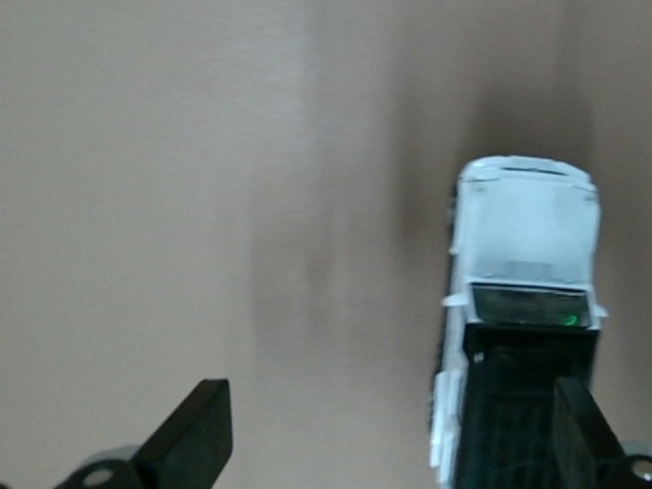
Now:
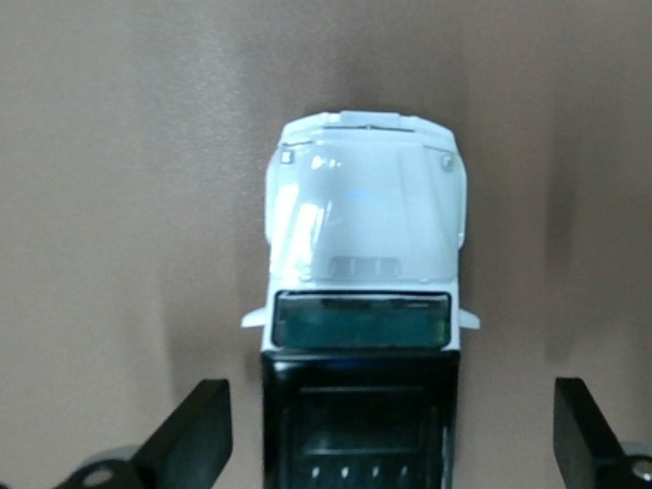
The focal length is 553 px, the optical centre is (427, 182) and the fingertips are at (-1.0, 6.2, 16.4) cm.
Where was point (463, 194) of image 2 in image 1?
[597, 221]
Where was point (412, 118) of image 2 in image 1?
[561, 164]
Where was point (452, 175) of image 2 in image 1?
[590, 208]
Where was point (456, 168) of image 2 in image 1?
[593, 203]
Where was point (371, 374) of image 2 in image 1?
[538, 342]
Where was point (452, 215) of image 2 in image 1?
[589, 236]
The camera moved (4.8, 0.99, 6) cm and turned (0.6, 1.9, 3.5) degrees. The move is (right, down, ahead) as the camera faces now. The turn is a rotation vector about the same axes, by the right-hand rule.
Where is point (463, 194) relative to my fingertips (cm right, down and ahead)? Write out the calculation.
In image 1: (597, 221)
Lens distortion: small
With the camera's turn undone = (597, 221) rotated by (-0.6, -1.9, -3.5) degrees = (579, 217)
Disparity in x = 579 - 463 = 116 px
Pixels from centre = 579 - 427 = 152 px
Depth = (focal length * move right - pixels from centre * move ahead) / disparity = (553 * 4.8 - 152 * 6) / 116 = (2654.4 - 912) / 116 = 1742.4 / 116 = 15.0 cm
Right of the camera = (x - centre x) * depth / focal length = (463 - 427) * 15.0 / 553 = 1.0 cm
Down from the camera = (y - centre y) * depth / focal length = (194 - 182) * 15.0 / 553 = 0.3 cm
Offset = (right, down, depth) - fingertips = (1.0, 0.3, 15.0) - (-1.0, 6.2, 16.4) = (2.0, -5.9, -1.4) cm
If I closed now, would that point be between the fingertips? no
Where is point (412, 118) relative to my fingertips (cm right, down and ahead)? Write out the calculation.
In image 1: (561, 164)
Lens distortion: small
With the camera's turn undone = (561, 164) rotated by (-0.6, -1.9, -3.5) degrees = (541, 162)
Disparity in x = 541 - 412 = 129 px
Pixels from centre = 541 - 427 = 114 px
Depth = (focal length * move right - pixels from centre * move ahead) / disparity = (553 * 4.8 - 114 * 6) / 129 = (2654.4 - 684) / 129 = 1970.4 / 129 = 15.3 cm
Right of the camera = (x - centre x) * depth / focal length = (412 - 427) * 15.3 / 553 = -0.4 cm
Down from the camera = (y - centre y) * depth / focal length = (118 - 182) * 15.3 / 553 = -1.8 cm
Offset = (right, down, depth) - fingertips = (-0.4, -1.8, 15.3) - (-1.0, 6.2, 16.4) = (0.6, -8.0, -1.1) cm
If I closed now, would that point be between the fingertips? no
